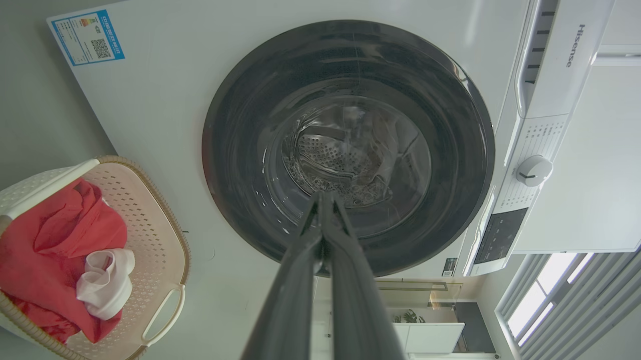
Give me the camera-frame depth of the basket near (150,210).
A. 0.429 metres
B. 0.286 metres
A. 0.429 metres
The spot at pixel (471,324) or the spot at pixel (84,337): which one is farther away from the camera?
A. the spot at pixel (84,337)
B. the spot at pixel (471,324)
B. the spot at pixel (471,324)
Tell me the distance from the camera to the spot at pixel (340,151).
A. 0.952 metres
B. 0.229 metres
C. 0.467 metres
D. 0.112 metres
C. 0.467 metres
